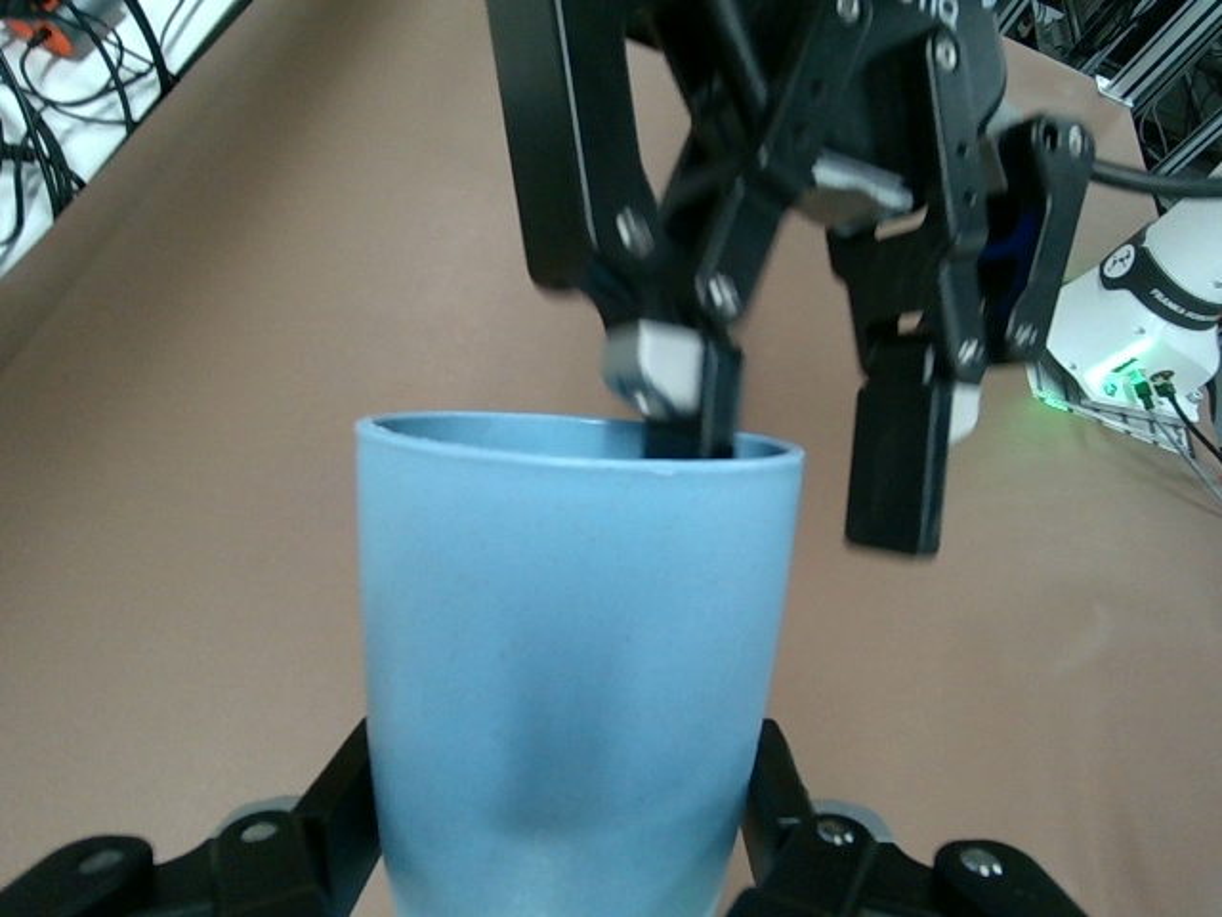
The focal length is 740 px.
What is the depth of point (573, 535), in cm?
10.1
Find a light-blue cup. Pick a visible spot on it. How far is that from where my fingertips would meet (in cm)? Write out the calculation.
Where the fingertips would meet: at (570, 746), depth ≈ 16.4 cm
Light-blue cup: at (575, 597), depth ≈ 10.5 cm
Ahead = object depth - fingertip depth = 10.5 - 16.4 = -5.9 cm
Right of the fingertips ≈ 0.4 cm
Down from the fingertips ≈ -4.4 cm
Straight-line distance = sqrt(ahead^2 + right^2 + down^2) = sqrt((-5.9)^2 + 0.4^2 + (-4.4)^2) = 7.4 cm
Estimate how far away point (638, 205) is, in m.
0.13
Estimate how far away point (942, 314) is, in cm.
16.5
